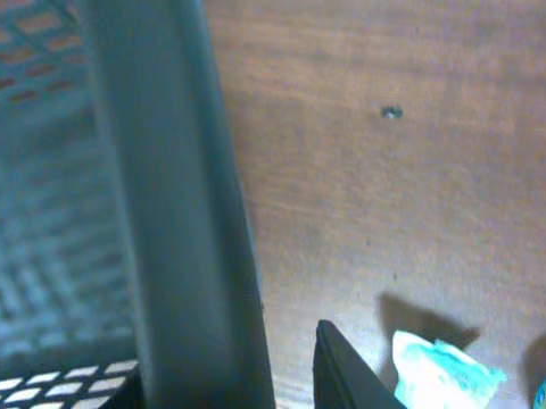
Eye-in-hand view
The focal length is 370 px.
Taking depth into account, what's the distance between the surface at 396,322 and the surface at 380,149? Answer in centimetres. Close to 14.9 cm.
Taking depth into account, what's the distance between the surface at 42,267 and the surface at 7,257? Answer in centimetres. Close to 3.9 cm.
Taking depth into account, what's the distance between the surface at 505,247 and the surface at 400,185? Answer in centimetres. Close to 9.8 cm.
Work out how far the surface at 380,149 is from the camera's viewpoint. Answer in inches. I'd estimate 12.6 in.
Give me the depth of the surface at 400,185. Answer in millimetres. 318 mm or so.
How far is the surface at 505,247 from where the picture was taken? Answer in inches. It's roughly 12.2 in from the lens.
